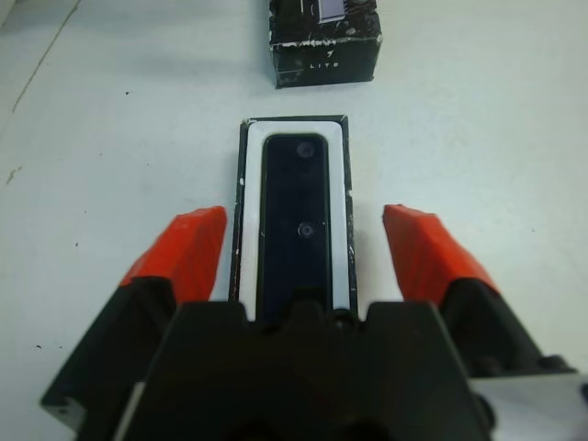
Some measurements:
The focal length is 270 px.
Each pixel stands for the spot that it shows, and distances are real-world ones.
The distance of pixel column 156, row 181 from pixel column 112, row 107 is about 5.7 cm.
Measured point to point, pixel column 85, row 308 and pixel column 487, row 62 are 24.2 cm apart.
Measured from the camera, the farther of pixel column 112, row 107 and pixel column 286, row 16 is pixel column 112, row 107.
